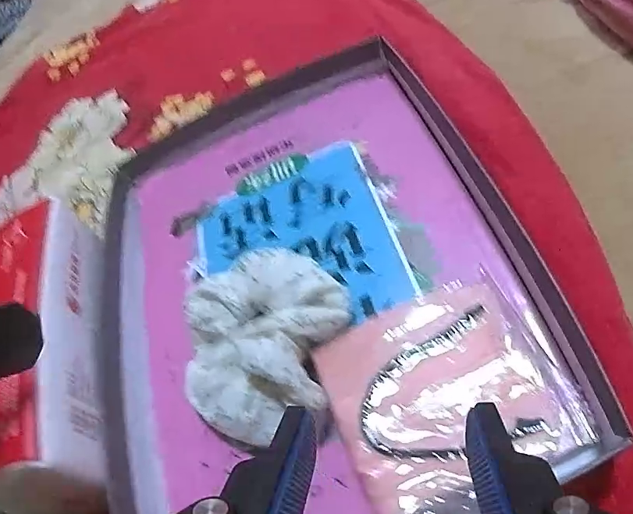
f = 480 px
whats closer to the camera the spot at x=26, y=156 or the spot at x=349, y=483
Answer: The spot at x=349, y=483.
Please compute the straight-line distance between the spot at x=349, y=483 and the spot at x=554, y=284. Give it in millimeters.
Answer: 124 mm.
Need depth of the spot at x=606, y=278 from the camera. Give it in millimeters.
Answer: 197 mm.
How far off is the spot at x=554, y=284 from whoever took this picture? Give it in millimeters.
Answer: 176 mm.
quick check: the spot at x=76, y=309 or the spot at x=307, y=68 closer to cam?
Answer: The spot at x=76, y=309.
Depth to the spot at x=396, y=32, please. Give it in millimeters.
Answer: 362 mm.
